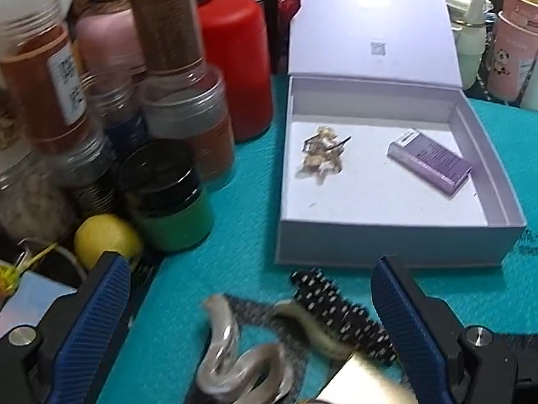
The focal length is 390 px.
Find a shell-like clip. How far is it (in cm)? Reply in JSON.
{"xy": [324, 151], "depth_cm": 39.5}
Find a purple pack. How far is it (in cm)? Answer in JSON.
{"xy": [431, 164], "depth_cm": 38.3}
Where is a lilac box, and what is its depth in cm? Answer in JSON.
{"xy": [399, 239], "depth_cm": 28.8}
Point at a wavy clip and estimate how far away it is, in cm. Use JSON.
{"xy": [242, 383], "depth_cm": 21.7}
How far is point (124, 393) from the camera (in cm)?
23.7
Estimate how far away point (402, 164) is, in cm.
40.8
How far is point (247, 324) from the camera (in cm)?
28.1
